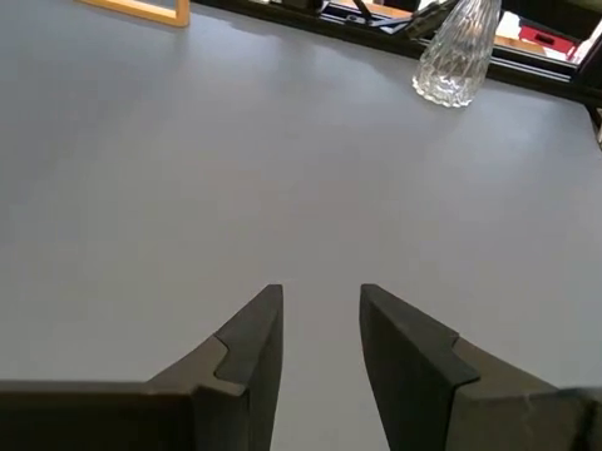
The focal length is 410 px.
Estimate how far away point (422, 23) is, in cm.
47.1
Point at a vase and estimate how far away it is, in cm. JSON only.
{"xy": [455, 60], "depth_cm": 39.8}
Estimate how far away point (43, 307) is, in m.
0.208
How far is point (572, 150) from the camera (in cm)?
39.9
